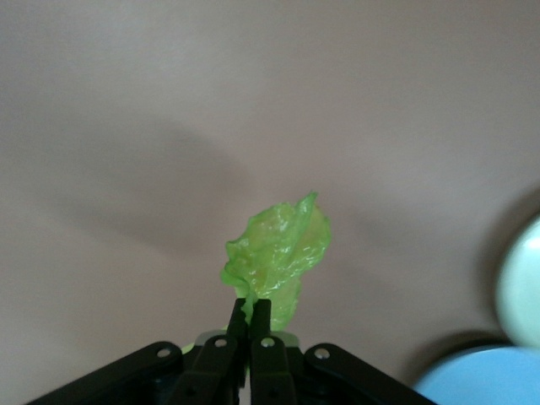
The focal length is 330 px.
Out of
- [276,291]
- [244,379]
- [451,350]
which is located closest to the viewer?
[244,379]

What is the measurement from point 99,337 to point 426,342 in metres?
0.373

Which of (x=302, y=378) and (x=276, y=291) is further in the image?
(x=276, y=291)

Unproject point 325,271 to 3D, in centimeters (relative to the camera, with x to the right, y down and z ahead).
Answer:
(5.6, 6.9, 34.9)

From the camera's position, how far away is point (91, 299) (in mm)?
357

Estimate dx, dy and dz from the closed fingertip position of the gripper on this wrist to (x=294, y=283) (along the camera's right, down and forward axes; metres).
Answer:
(0.022, -0.020, 0.017)

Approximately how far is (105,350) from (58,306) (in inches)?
2.84

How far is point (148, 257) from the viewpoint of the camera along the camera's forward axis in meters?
0.344

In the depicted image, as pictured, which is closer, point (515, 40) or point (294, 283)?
point (294, 283)

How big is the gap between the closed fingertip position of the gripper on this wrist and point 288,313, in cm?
3.1

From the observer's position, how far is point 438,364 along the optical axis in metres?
0.378

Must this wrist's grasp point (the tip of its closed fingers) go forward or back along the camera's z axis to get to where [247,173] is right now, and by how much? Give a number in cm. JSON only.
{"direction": "forward", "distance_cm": 15.8}

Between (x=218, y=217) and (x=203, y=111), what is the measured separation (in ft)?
0.340

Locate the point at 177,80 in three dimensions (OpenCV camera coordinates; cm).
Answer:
(-8.8, -11.6, 30.0)

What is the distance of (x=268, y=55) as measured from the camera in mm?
295

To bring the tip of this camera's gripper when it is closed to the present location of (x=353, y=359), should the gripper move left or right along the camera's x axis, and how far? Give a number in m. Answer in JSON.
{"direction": "right", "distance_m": 0.037}

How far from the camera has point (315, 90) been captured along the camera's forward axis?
0.993ft

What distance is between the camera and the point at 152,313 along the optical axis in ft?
1.185

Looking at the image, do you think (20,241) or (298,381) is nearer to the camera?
(298,381)

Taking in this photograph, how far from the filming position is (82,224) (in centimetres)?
33.5

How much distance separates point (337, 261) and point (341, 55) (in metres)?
0.203

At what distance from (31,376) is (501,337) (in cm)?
54.8

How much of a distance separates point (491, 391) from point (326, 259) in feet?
0.846

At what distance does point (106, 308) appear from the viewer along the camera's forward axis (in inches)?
14.18

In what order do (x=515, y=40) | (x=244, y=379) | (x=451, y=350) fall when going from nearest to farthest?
(x=244, y=379) < (x=515, y=40) < (x=451, y=350)

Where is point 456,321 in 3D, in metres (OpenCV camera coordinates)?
(0.207, 0.130, 0.365)

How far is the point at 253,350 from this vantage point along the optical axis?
0.373 feet
